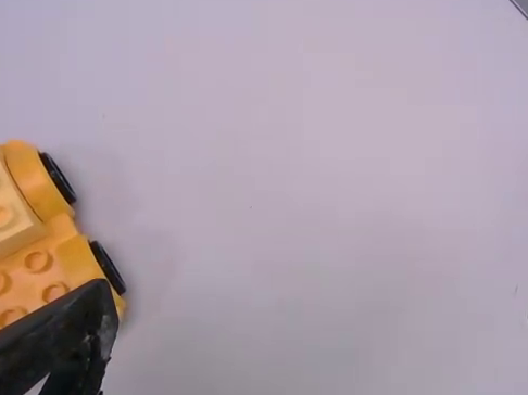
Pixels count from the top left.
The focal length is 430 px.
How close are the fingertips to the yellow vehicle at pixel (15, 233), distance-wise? approximately 0.135m
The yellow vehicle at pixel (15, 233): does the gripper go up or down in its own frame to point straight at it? down
